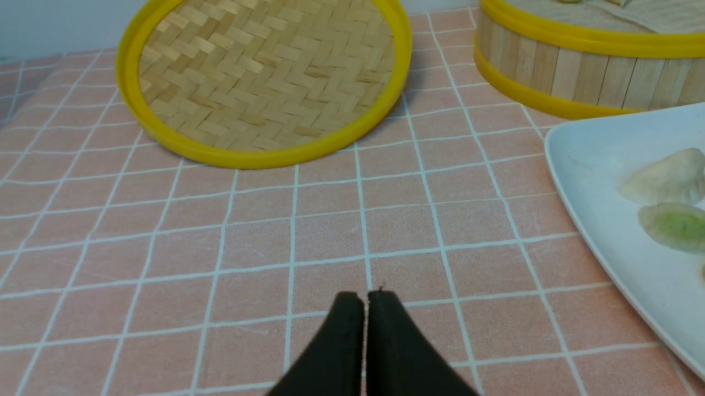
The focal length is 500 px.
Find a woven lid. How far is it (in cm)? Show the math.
Position in the image: (265, 70)
Endpoints: (139, 75), (390, 75)
Size in the image = 390 − 139 = 251 px
Actual size ≈ 22.3 cm
Distance from the camera = focal length × actual size ÷ size in the image = 500 × 22.3 ÷ 251 = 44.4 cm
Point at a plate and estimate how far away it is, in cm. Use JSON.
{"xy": [601, 149], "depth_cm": 35.2}
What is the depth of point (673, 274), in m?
0.275
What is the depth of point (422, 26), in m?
0.556
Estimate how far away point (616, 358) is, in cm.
24.8
